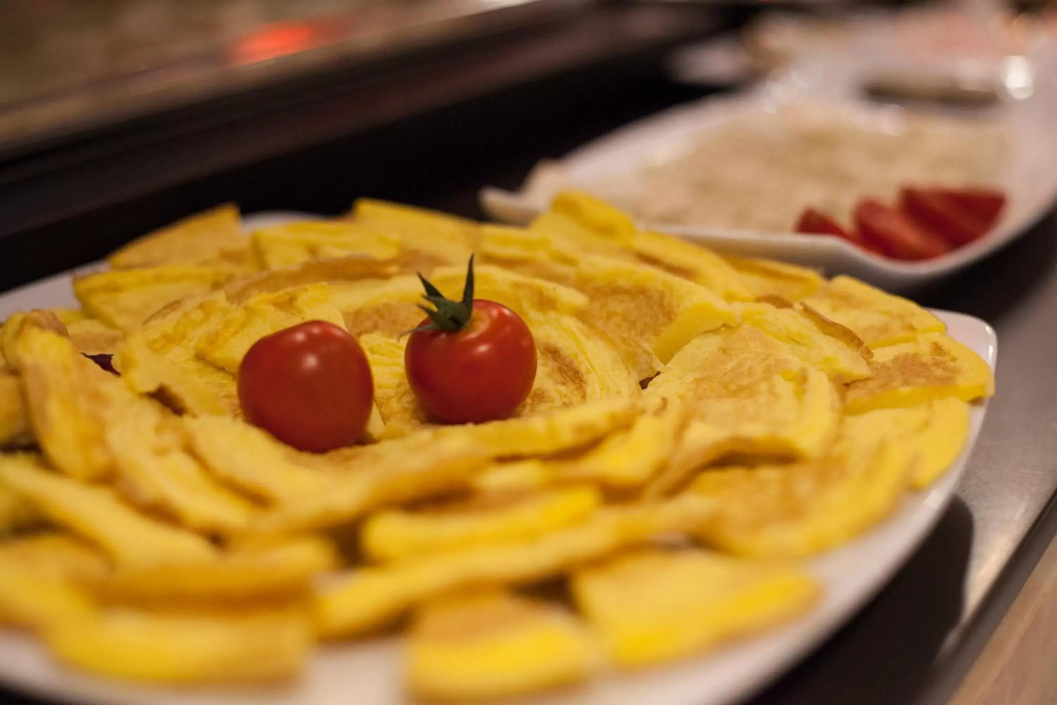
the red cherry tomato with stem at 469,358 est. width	1.2 inches
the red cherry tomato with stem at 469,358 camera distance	13.5 inches
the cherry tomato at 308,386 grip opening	1.1 inches
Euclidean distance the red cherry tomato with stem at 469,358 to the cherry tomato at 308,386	1.5 inches
